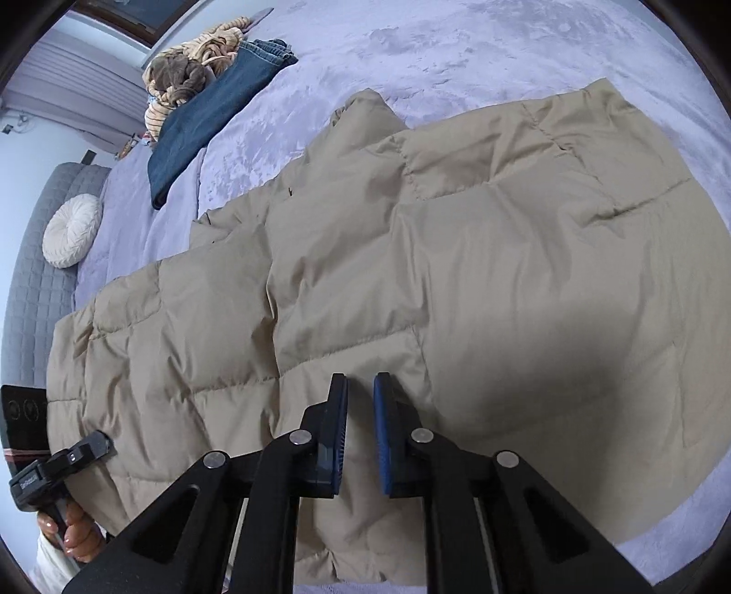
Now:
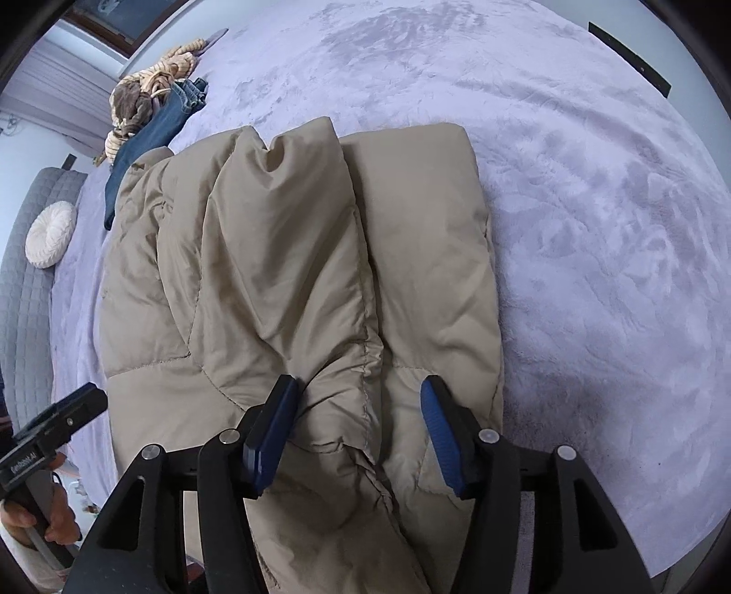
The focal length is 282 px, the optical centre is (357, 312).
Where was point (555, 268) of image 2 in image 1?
out of view
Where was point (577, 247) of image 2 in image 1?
out of view
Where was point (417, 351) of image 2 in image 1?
out of view
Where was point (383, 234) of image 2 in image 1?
out of view
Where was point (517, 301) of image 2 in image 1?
out of view
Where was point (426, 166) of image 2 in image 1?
out of view
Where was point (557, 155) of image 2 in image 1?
out of view
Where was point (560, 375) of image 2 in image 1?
out of view
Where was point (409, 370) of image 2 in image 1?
out of view
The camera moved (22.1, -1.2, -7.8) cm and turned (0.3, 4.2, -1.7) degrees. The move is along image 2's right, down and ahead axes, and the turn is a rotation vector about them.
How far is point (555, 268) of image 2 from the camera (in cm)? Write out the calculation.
Match in image 1: out of view, so can't triangulate
Depth ~ 13.1 cm
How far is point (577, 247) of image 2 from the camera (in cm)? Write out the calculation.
Match in image 1: out of view, so can't triangulate
Depth ~ 12.6 cm
